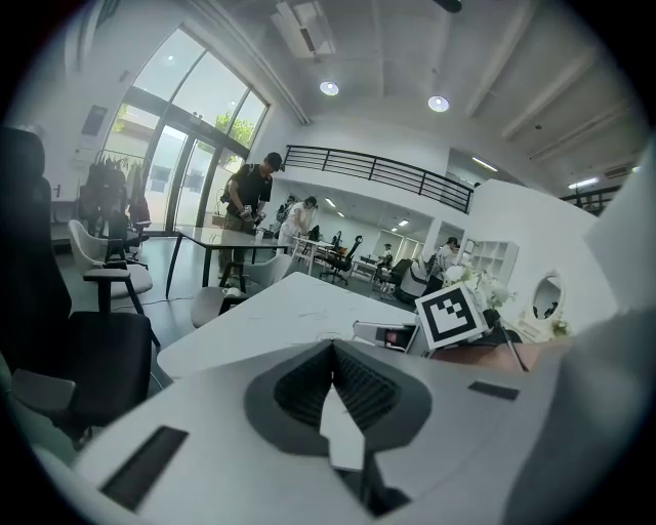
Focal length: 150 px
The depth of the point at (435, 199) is 3.69 metres.
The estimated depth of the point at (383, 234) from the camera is 7.35 metres.
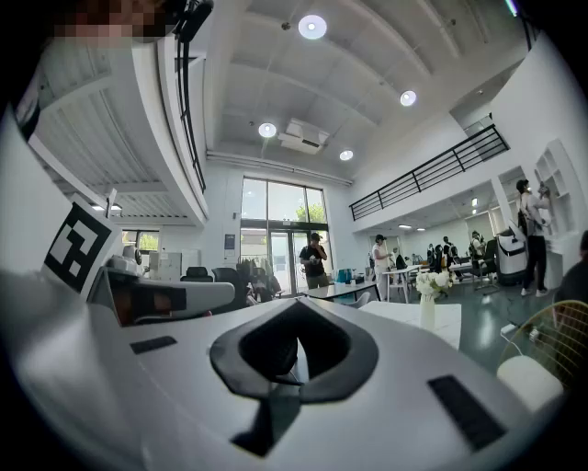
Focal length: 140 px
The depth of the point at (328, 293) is 1.76 metres.
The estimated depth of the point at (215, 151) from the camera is 4.06 metres.
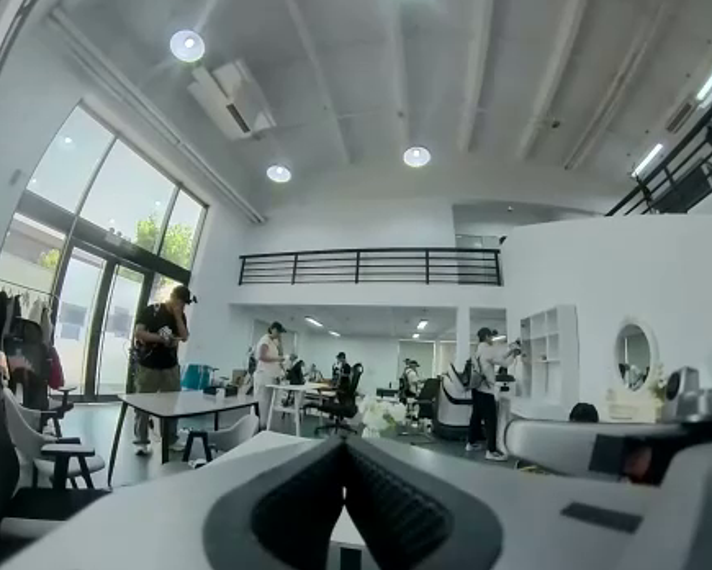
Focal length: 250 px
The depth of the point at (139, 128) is 3.12 metres.
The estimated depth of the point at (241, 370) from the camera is 5.56 metres.
